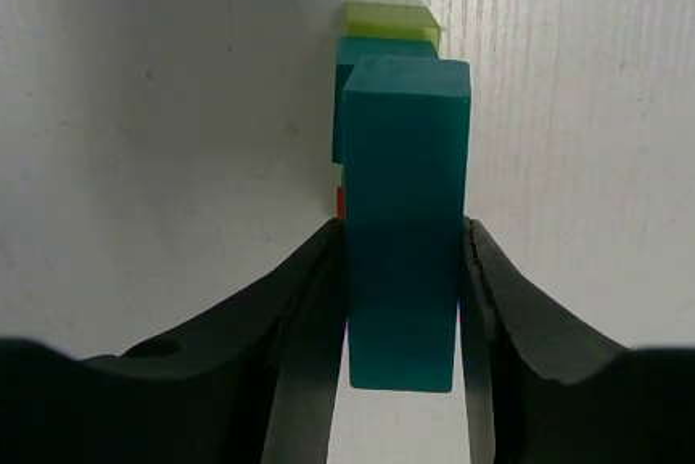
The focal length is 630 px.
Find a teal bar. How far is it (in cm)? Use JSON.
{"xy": [404, 105], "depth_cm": 12.4}
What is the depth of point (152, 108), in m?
0.190
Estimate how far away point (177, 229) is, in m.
0.209
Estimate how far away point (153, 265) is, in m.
0.214
